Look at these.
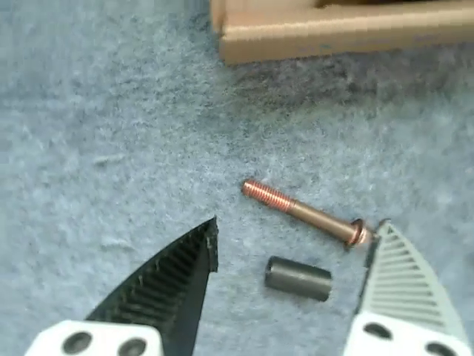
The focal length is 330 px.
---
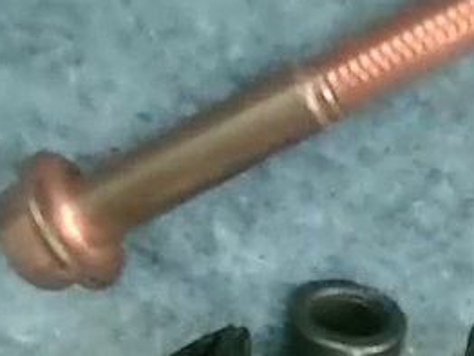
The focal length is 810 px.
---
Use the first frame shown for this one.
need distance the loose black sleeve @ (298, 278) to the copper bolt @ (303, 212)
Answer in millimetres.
approx. 35 millimetres
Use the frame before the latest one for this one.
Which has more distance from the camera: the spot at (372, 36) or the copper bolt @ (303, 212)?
the copper bolt @ (303, 212)
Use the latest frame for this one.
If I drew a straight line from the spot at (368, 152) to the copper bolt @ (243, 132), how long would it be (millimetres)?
approx. 20 millimetres
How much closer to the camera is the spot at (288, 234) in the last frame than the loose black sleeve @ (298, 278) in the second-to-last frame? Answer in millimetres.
58 millimetres
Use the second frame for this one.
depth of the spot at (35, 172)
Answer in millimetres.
approx. 111 millimetres
